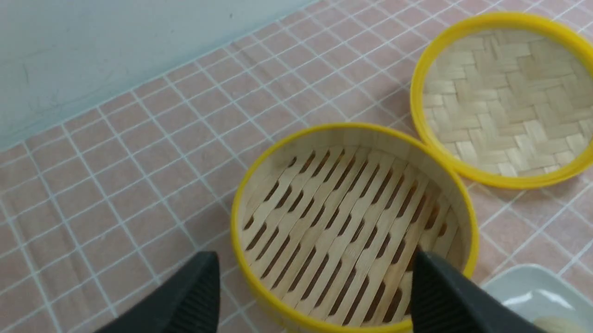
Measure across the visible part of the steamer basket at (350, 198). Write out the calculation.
Real size ≈ 22.1 cm
Opposite edges: (231, 228), (476, 228)
Size in pixels = 476 - 231 = 245 px
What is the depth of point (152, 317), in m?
0.081
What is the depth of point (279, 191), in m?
0.440
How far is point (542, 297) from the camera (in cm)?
39.4
